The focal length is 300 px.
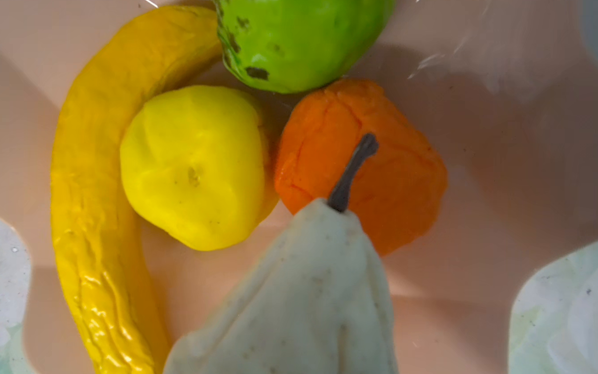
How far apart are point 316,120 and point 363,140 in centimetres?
2.3

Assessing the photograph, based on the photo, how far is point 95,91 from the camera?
0.118 m

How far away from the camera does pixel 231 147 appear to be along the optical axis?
11.0 cm

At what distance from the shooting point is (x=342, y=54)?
10.4 cm

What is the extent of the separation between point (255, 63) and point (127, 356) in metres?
0.112

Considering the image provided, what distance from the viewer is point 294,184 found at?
108 millimetres

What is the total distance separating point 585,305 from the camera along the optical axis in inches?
6.90

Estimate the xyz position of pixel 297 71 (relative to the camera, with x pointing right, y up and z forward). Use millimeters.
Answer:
(-1, 35, 104)

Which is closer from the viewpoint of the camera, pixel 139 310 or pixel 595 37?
pixel 139 310

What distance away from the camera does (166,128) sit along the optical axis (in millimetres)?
109

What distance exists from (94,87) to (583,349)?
0.284 m

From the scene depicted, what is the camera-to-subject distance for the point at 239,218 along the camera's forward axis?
0.375 ft

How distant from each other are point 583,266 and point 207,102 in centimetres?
21.4

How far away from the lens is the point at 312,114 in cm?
10.9

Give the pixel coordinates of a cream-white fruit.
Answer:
(291, 315)

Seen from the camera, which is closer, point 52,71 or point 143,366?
point 143,366

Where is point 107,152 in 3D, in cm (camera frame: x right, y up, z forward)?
(-7.7, 1.2, 11.7)

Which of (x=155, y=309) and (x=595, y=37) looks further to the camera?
(x=595, y=37)
